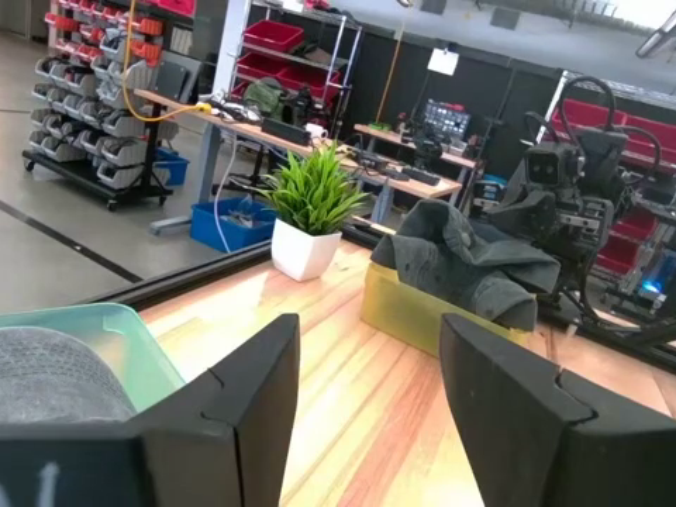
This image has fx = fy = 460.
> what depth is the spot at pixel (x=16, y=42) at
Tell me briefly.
Estimated at 5.7m.
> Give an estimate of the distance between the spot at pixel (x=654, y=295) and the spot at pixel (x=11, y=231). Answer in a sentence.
That's roughly 4.7m.
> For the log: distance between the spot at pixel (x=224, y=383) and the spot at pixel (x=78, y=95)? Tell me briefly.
Roughly 3.6m.
